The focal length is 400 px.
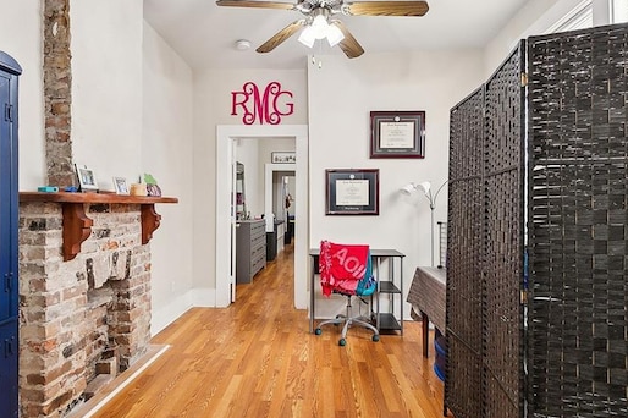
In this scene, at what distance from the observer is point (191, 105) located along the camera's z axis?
4737 mm

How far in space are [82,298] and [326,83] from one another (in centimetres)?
318

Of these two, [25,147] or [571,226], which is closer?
[571,226]

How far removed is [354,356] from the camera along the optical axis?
10.9 feet

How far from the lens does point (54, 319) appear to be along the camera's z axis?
6.84 feet

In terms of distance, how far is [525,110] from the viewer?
1531 mm

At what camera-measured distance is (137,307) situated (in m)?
3.03

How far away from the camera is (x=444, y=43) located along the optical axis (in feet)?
13.5

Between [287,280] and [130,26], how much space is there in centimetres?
454

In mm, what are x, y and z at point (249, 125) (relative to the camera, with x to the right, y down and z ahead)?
(-777, -1013, 4749)

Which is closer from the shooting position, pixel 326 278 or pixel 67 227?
pixel 67 227

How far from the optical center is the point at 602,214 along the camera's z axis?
1454 millimetres

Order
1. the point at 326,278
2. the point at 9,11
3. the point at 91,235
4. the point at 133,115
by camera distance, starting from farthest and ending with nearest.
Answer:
the point at 326,278 → the point at 133,115 → the point at 91,235 → the point at 9,11

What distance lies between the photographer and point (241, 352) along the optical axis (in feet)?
11.0

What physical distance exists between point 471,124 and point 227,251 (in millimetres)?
3380

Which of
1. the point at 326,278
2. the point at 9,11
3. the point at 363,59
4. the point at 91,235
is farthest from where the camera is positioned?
the point at 363,59

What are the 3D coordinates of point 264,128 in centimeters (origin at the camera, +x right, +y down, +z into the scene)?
(-59, -96, 471)

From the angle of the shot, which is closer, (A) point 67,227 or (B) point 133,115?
(A) point 67,227

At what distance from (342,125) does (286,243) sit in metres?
8.14

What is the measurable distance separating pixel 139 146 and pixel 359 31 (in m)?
2.26

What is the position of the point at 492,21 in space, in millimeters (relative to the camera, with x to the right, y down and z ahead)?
(1616, -1701, 3611)

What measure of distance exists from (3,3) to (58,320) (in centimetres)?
167

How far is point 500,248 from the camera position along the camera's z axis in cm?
180
